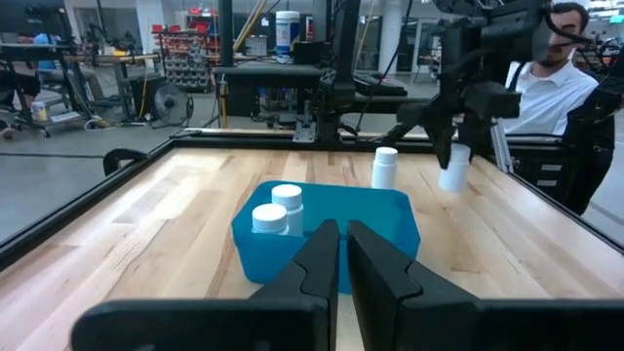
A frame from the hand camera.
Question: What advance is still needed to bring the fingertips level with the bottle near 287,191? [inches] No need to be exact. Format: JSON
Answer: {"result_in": 10}

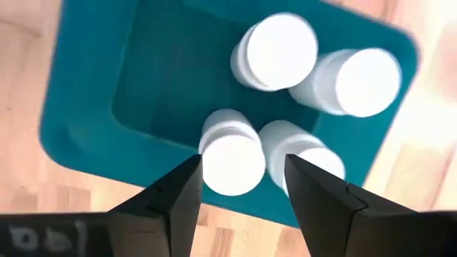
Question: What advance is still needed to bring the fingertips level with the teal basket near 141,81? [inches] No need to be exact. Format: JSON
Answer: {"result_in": 3}

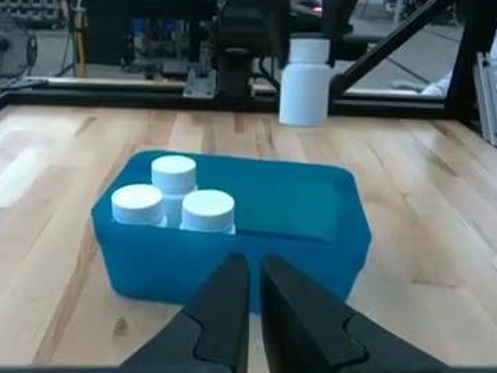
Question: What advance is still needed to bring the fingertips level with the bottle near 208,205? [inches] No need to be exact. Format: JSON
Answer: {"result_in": 8}

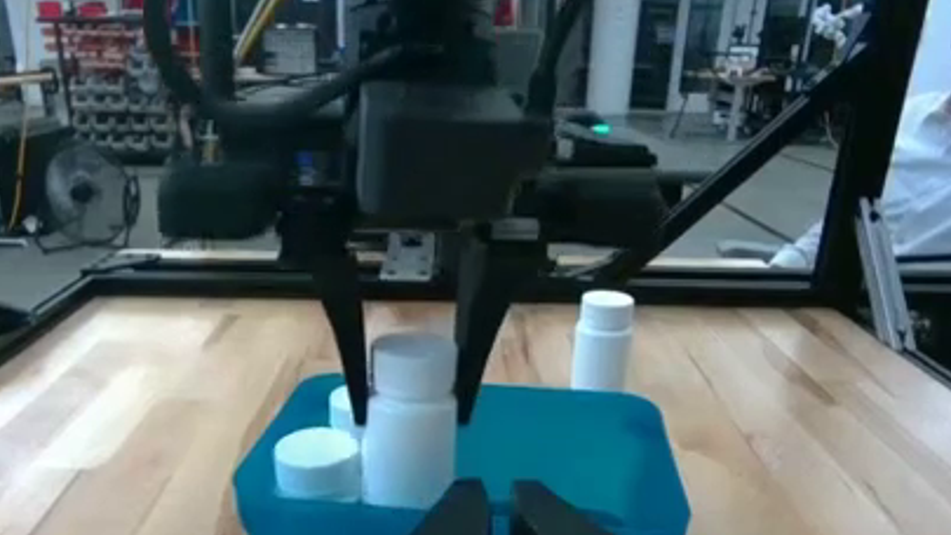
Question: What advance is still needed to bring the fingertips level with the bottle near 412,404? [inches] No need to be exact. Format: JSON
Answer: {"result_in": 8}

